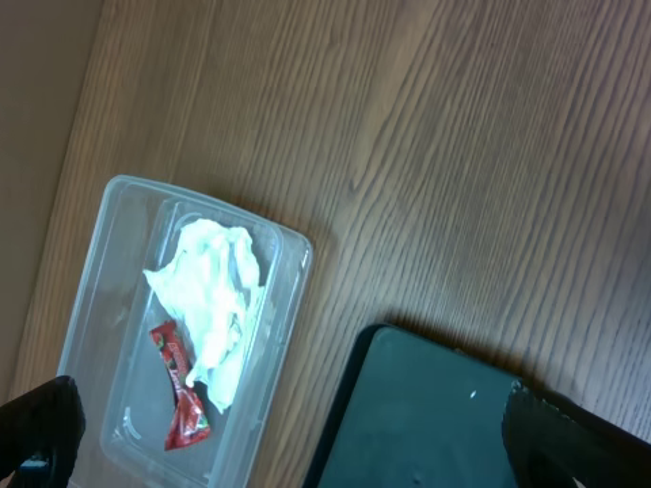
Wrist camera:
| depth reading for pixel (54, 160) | 531 millimeters |
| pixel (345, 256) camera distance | 438 millimeters |
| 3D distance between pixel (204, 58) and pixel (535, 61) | 335 millimeters |
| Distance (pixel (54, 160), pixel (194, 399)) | 348 millimeters |
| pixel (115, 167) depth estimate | 516 millimeters |
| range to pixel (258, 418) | 457 millimeters |
